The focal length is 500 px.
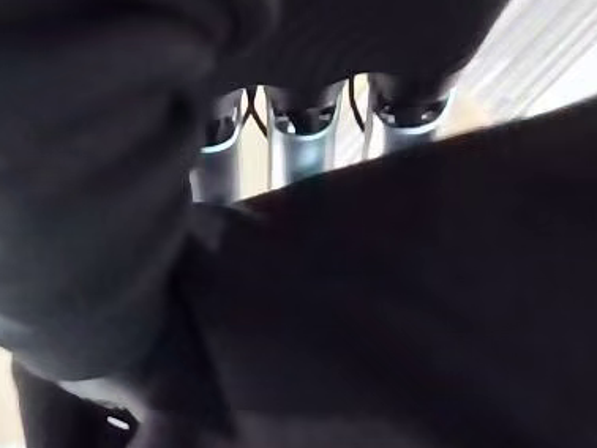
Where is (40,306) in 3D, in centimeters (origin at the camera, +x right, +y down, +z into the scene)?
(-3.8, 1.2, 6.8)

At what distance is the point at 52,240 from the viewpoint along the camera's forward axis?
2.39 inches

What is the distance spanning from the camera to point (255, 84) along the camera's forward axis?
0.284ft

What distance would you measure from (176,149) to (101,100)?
1.4cm

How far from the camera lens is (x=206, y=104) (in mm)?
77

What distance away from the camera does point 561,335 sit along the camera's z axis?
0.359ft

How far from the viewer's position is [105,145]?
0.06 metres

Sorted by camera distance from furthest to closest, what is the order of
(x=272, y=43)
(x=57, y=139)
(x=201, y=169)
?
1. (x=201, y=169)
2. (x=272, y=43)
3. (x=57, y=139)

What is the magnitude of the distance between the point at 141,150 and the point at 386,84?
6.5 centimetres

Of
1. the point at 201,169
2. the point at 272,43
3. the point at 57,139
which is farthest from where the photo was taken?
the point at 201,169

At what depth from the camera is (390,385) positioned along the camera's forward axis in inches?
3.68

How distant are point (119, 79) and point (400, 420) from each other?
0.07m

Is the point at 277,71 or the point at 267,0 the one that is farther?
the point at 277,71

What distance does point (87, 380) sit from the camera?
0.265ft

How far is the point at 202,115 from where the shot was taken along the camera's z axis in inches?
3.04

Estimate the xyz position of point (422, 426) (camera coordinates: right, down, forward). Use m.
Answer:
(0.022, 0.036, 0.090)

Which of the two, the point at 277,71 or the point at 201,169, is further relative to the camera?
the point at 201,169

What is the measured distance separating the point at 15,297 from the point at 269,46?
5.2cm

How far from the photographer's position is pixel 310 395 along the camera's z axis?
88mm

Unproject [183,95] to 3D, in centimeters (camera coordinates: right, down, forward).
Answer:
(-1.5, -1.6, 6.6)

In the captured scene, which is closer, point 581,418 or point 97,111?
point 97,111

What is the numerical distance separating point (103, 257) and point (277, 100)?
0.201 ft
